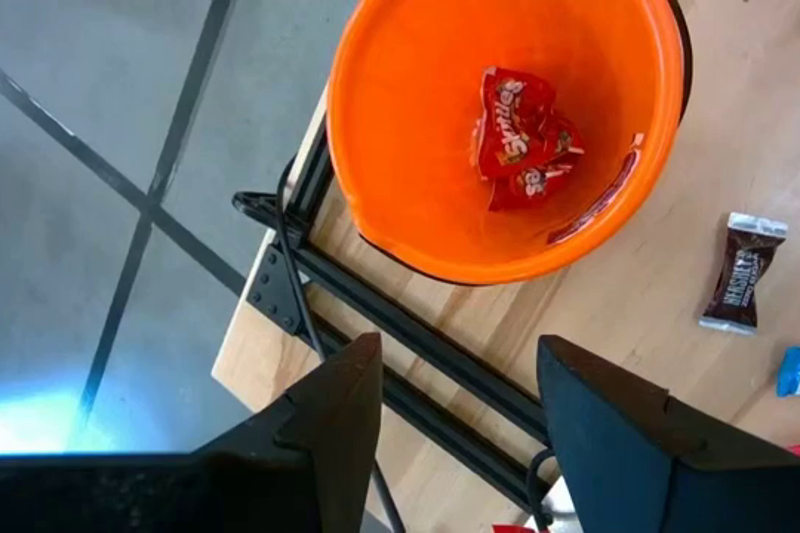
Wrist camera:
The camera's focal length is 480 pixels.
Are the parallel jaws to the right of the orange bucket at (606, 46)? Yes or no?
no
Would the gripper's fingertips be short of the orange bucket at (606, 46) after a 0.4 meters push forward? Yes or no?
no
